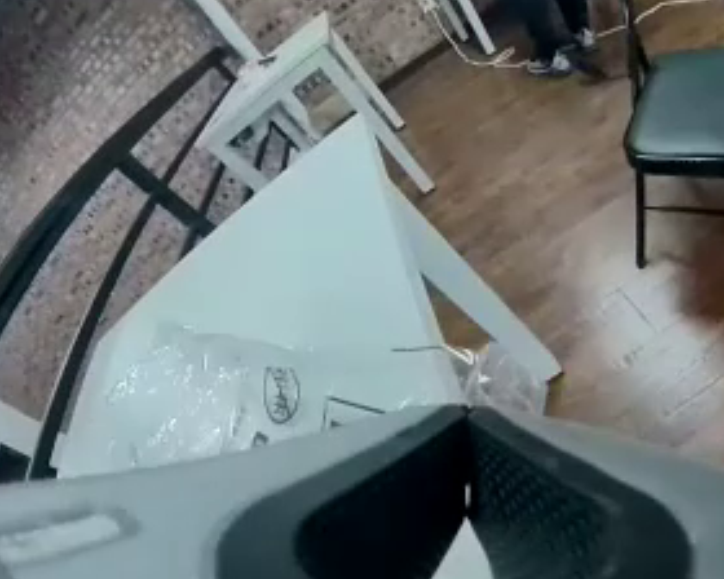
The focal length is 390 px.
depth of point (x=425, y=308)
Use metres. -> 0.23
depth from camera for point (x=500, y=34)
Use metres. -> 2.01
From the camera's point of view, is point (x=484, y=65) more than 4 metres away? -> No.
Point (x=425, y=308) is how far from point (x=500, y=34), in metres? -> 2.51
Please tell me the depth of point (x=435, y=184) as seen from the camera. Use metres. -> 1.60
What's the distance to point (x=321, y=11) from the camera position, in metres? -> 2.23
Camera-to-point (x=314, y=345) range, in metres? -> 0.27
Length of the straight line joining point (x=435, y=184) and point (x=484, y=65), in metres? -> 0.96
